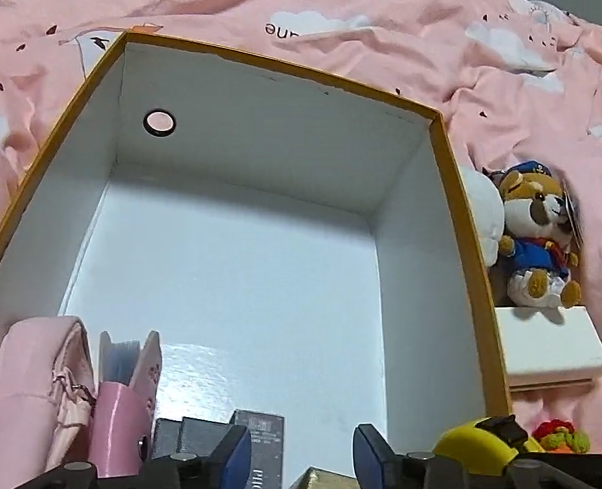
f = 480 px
Estimate depth: the spot at (19, 255). Tell me briefly. It's roughly 7.4 inches from the lens.
which one closer to camera, the spot at (125, 236) or the spot at (20, 436)? Tell me briefly. Looks like the spot at (20, 436).
So how far away from us is the spot at (279, 402) in this picture? Tell me briefly. It's roughly 10.8 inches from the lens.
